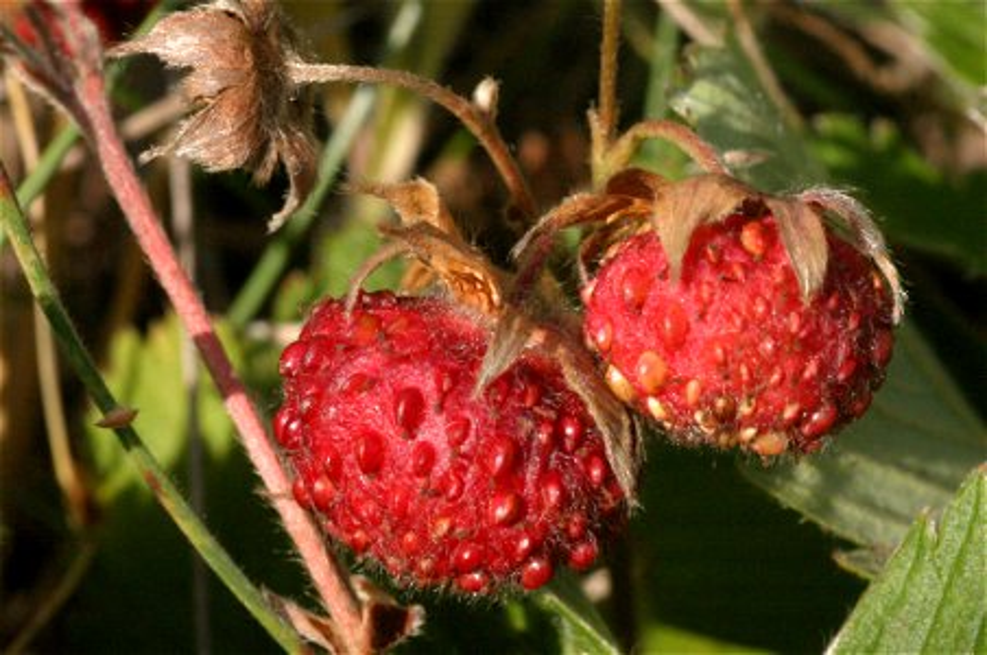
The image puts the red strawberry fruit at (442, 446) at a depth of 3.6 inches.
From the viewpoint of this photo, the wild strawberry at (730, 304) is 3.5 inches away.
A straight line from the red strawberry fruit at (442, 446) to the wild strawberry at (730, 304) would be 0.5 inches long.
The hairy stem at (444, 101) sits 3.8 inches from the camera.
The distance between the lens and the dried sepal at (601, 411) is 3.7 inches.
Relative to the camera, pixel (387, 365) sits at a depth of 3.6 inches.
